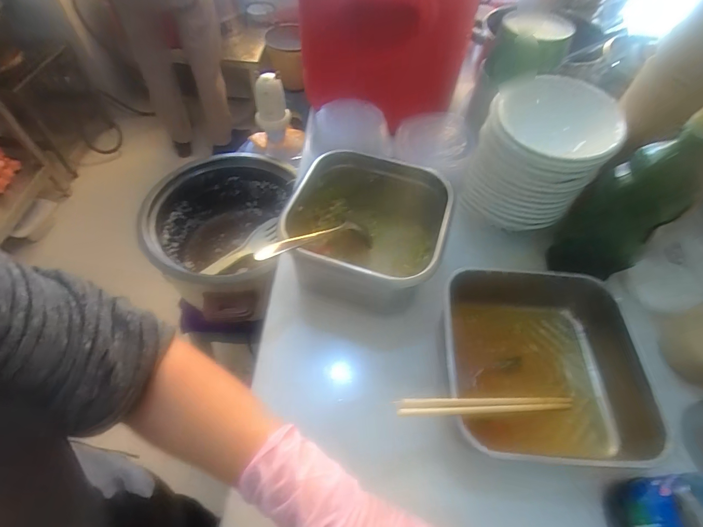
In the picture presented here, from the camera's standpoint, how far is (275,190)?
0.89 metres

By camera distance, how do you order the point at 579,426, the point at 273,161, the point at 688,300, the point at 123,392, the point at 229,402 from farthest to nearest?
the point at 273,161, the point at 688,300, the point at 579,426, the point at 229,402, the point at 123,392

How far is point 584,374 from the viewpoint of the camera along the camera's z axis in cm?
42.5

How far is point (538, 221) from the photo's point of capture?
49.2cm

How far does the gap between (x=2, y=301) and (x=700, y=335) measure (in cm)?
62.6

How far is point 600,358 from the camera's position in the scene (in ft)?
1.47

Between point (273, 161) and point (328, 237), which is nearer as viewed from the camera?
point (328, 237)

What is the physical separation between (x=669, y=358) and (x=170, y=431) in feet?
1.73

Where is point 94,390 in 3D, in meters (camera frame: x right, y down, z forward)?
(-0.165, 0.082, 0.236)

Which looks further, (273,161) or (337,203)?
(273,161)

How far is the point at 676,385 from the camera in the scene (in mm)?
414

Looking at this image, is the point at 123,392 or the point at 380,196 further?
the point at 380,196

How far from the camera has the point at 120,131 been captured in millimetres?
1721

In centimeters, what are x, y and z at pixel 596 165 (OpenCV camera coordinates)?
(27.9, -11.2, 41.8)

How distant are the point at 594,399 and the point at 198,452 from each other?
41.5 cm

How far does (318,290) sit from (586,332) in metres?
0.33

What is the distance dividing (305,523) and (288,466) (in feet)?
0.12

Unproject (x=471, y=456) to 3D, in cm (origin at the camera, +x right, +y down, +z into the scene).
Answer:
(11.8, 19.0, 36.2)

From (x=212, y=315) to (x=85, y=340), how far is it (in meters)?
0.47

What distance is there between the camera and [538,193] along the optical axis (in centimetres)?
45.5

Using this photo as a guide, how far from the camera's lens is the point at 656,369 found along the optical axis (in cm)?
42.2

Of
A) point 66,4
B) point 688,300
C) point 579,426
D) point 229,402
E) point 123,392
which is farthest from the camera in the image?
point 66,4

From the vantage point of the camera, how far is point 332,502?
26.1cm
